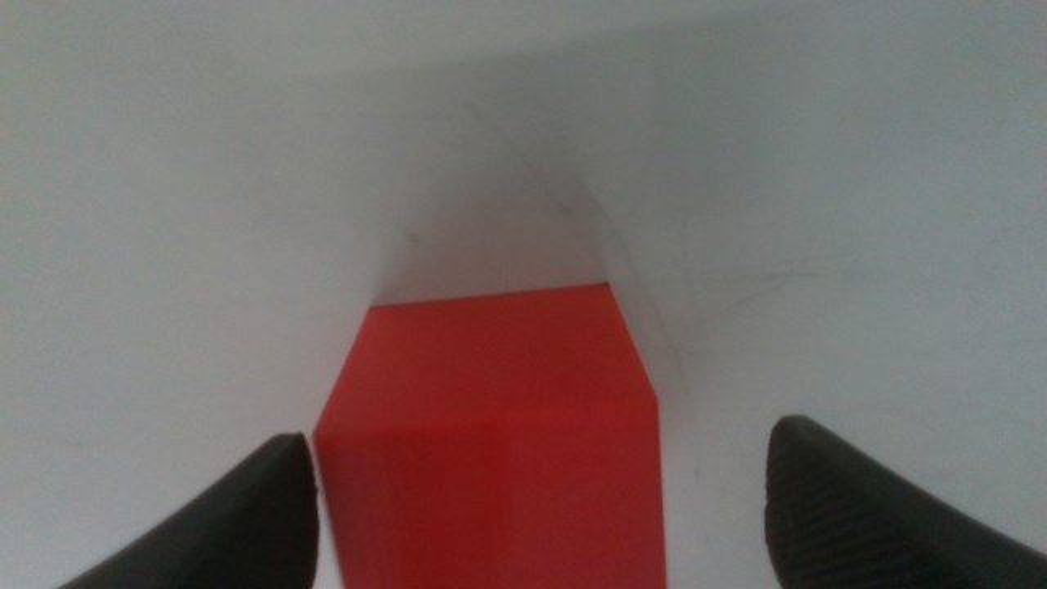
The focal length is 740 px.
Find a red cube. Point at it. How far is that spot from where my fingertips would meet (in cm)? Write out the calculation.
Where the fingertips would meet: pixel (554, 476), depth ≈ 11.9 cm
Red cube: pixel (491, 429), depth ≈ 10.5 cm
Ahead = object depth - fingertip depth = 10.5 - 11.9 = -1.4 cm
Right of the fingertips ≈ -0.9 cm
Down from the fingertips ≈ -1.0 cm
Total distance = sqrt(ahead^2 + right^2 + down^2) = sqrt((-1.4)^2 + (-0.9)^2 + (-1.0)^2) = 1.9 cm
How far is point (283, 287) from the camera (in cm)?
14.9
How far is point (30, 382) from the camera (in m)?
0.152
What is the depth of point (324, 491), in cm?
10.7
